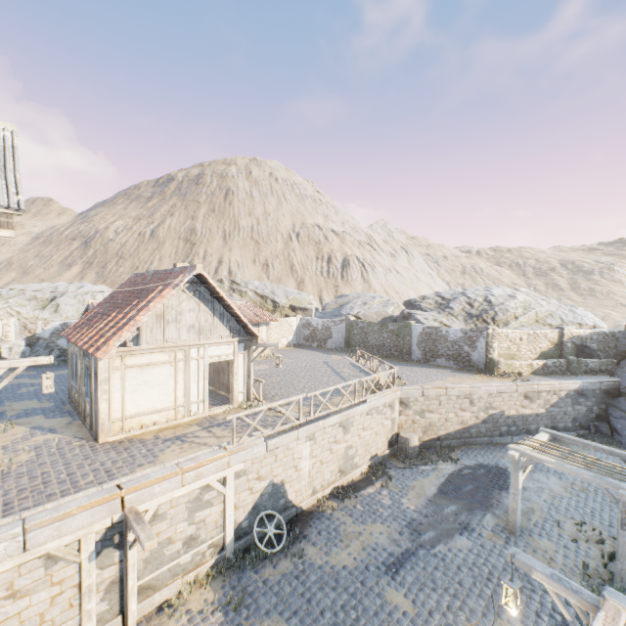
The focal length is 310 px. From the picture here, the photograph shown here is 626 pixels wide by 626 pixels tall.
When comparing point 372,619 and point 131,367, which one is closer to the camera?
point 372,619

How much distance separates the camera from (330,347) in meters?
31.5

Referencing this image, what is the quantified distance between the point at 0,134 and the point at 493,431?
24977mm

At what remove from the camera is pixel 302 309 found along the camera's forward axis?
3456cm

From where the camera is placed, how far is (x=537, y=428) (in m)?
18.8

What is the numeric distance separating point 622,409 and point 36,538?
2708cm

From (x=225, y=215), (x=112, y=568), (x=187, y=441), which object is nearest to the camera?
(x=112, y=568)

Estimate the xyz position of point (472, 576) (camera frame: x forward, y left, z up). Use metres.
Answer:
(9.32, -4.76, -7.85)

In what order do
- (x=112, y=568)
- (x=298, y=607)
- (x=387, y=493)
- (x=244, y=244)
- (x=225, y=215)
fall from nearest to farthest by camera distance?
(x=112, y=568) → (x=298, y=607) → (x=387, y=493) → (x=244, y=244) → (x=225, y=215)

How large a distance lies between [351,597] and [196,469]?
554cm

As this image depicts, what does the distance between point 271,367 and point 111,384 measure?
41.0 feet

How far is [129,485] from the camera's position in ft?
25.6

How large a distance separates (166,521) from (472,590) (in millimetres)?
8777

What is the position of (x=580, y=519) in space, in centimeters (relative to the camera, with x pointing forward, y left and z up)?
(1187, -1014, -784)

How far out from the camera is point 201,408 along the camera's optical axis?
503 inches

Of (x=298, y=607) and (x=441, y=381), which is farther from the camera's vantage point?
(x=441, y=381)

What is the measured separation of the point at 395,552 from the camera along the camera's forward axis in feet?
33.4

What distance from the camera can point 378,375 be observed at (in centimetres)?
1573

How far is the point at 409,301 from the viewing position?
34812 millimetres

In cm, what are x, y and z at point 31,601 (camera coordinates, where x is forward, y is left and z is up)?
(652, 586, -600)

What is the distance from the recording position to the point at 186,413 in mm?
12312

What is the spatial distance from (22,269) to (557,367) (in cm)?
8370
